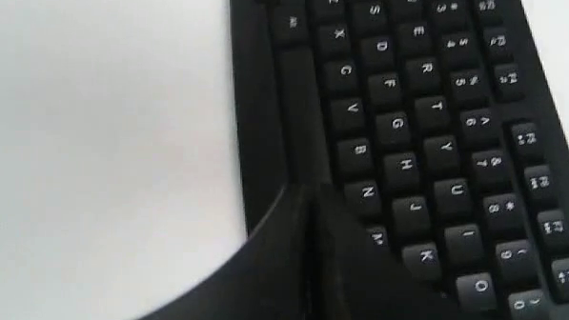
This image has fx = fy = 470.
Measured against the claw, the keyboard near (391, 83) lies right.
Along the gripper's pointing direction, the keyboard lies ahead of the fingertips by 10.5 cm.
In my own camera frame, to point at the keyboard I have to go up.
